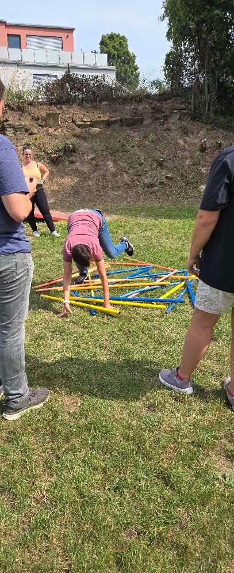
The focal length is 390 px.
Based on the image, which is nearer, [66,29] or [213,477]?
[213,477]

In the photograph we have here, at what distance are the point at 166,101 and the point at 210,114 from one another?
2.15 metres

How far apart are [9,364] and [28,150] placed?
5.53 metres

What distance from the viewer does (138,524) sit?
2107 millimetres

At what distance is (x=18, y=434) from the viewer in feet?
8.99

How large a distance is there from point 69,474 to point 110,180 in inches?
495

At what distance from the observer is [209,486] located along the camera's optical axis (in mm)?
2336

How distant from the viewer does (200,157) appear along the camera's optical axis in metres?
14.8

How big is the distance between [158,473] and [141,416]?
553 millimetres

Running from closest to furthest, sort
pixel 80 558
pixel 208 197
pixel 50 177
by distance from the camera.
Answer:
pixel 80 558 → pixel 208 197 → pixel 50 177

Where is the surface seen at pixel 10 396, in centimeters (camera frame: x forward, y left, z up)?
(287, 79, -82)

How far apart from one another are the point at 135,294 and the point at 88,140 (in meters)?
11.7

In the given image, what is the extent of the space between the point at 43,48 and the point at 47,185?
27.2 metres

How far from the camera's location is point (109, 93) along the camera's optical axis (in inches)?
661

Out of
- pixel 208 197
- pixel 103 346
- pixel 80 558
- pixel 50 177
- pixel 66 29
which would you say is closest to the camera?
pixel 80 558

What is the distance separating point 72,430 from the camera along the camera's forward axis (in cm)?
277

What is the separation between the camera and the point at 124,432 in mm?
2756

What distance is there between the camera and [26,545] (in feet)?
6.60

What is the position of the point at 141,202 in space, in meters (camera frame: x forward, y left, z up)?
(12.54, -0.80, 2.72)

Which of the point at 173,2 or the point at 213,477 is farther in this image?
the point at 173,2

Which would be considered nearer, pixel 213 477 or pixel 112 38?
pixel 213 477

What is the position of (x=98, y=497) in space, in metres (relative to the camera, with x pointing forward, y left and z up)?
(2.26, 0.11, -1.23)

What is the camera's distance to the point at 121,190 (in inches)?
533
